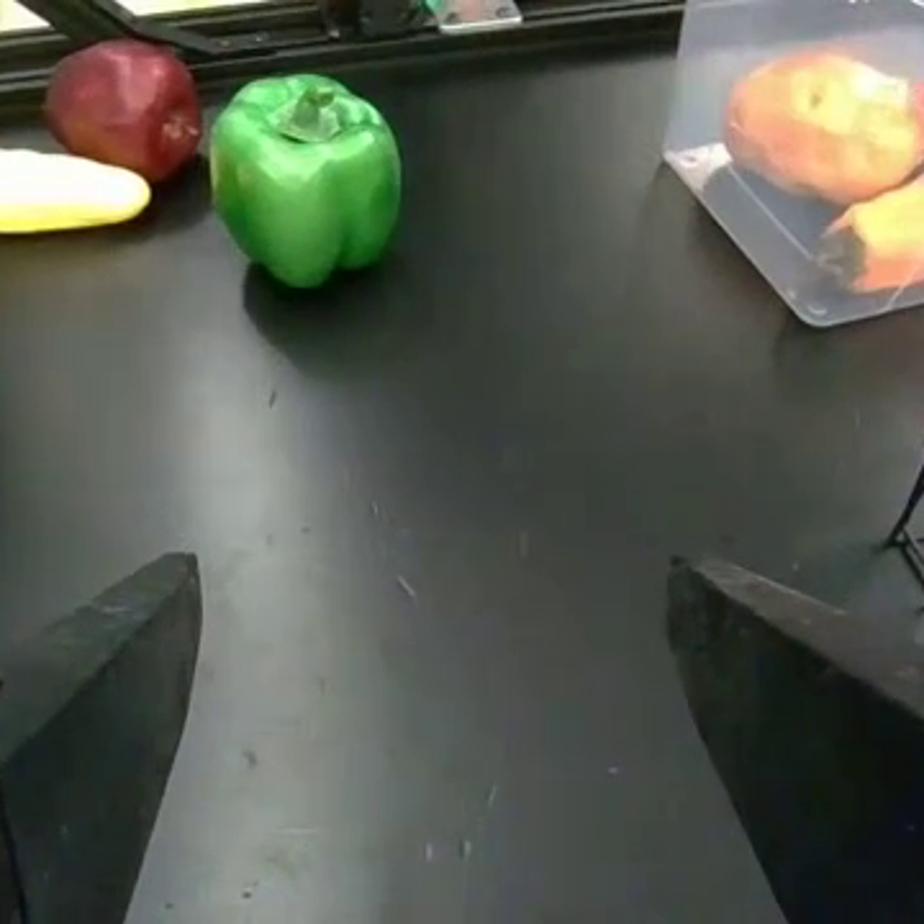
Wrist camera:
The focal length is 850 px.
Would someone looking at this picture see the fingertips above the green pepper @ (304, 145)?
no
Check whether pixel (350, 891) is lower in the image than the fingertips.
yes
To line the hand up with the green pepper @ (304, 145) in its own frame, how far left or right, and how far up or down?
4.0 centimetres left and 5.5 centimetres up
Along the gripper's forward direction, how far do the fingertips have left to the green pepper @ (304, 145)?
26.7 centimetres
